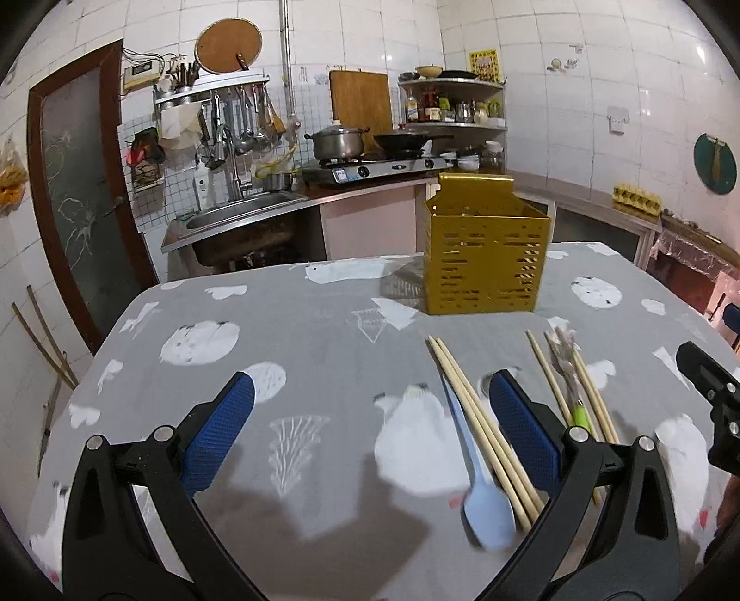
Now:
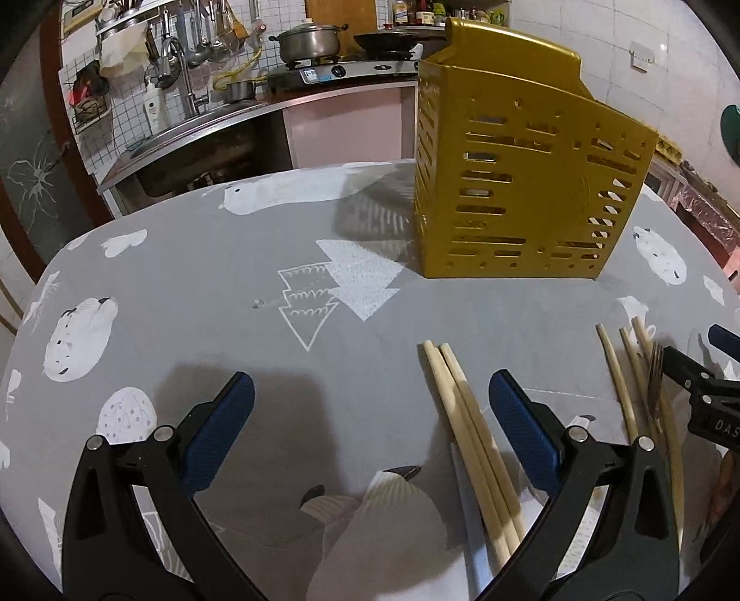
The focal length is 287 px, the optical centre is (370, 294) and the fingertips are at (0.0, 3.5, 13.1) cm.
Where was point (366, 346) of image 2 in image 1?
[401, 339]
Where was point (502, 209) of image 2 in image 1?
[463, 276]
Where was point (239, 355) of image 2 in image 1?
[336, 345]
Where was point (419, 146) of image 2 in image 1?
[425, 246]
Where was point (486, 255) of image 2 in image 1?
[459, 301]
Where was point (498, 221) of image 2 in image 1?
[462, 282]
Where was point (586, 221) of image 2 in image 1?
[513, 277]
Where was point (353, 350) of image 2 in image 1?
[395, 341]
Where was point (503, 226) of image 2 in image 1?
[465, 285]
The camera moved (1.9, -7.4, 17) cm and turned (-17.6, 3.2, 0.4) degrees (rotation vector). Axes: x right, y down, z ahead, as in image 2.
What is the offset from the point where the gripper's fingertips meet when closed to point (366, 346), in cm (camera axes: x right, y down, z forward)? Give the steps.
In image 1: (401, 339)
Lens distortion: small
Corrected for the turn = (401, 339) rotated by (17.6, -3.2, -0.4) degrees = (385, 250)
Disparity in y = 250 - 346 = -96 px
Pixels from centre = 250 - 294 = -44 px
Depth = (focal length * move down - pixels from centre * move ahead) / disparity = (287 * (-7.4) - (-44) * 17) / (-96) = (-2123.8 - (-748)) / (-96) = -1375.8 / (-96) = 14.3 cm
Right of the camera = (x - centre x) * depth / focal length = (366 - 370) * 14.3 / 287 = -0.2 cm
Down from the camera = (y - centre y) * depth / focal length = (346 - 294) * 14.3 / 287 = 2.6 cm
From the fingertips = (right, down, depth) - fingertips = (-0.2, 2.6, 14.3) - (0.0, 3.5, 13.1) = (-0.2, -0.9, 1.2) cm
Is that point where the fingertips would close? maybe
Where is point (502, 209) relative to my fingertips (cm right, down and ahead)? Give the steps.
In image 1: (463, 276)
Lens distortion: too large to triangulate
Depth ≈ 14.4 cm
Right of the camera ≈ 7.5 cm
Down from the camera ≈ -4.8 cm
From the fingertips = (right, down, depth) - fingertips = (7.5, -4.8, 14.4) - (0.0, 3.5, 13.1) = (7.5, -8.3, 1.3) cm
Is that point where the fingertips would close? no
